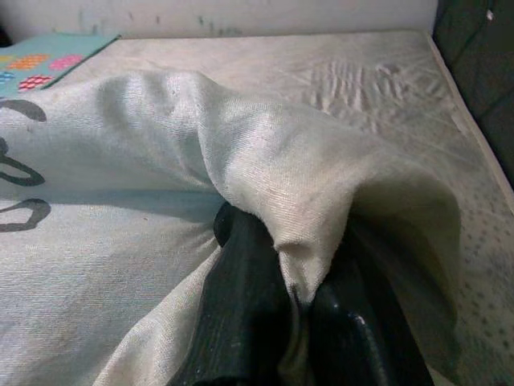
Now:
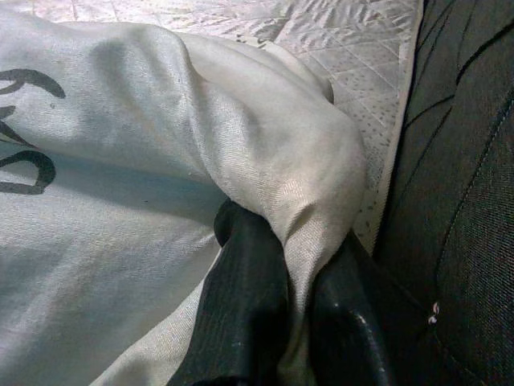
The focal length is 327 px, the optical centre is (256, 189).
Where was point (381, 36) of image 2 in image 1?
[425, 109]
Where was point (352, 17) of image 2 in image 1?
[384, 94]
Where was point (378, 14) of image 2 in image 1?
[408, 86]
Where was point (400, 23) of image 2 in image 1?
[435, 91]
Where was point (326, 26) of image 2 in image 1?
[365, 109]
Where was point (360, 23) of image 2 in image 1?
[396, 99]
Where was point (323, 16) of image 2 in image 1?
[355, 99]
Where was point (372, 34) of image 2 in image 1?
[414, 108]
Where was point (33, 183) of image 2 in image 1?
moved
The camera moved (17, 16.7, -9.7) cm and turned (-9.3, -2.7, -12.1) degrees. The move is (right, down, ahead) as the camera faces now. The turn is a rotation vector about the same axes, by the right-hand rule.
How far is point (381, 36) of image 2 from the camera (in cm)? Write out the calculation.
In image 1: (425, 109)
Lens distortion: small
Corrected for the turn = (425, 109) rotated by (9.3, 2.7, 12.1) degrees = (473, 90)
Shift in x = 473 - 381 = 92 px
Pixels from centre = 473 - 256 = 217 px
Depth = (focal length * move right - pixels from centre * move ahead) / shift = (327 * 17 - 217 * (-9.7)) / 92 = (5559 - (-2104.9)) / 92 = 7663.9 / 92 = 83.3 cm
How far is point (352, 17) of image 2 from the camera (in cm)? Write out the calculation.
In image 1: (384, 94)
Lens distortion: small
Corrected for the turn = (384, 94) rotated by (9.3, 2.7, 12.1) degrees = (434, 65)
Shift in x = 434 - 352 = 82 px
Pixels from centre = 434 - 256 = 178 px
Depth = (focal length * move right - pixels from centre * move ahead) / shift = (327 * 17 - 178 * (-9.7)) / 82 = (5559 - (-1726.6)) / 82 = 7285.6 / 82 = 88.8 cm
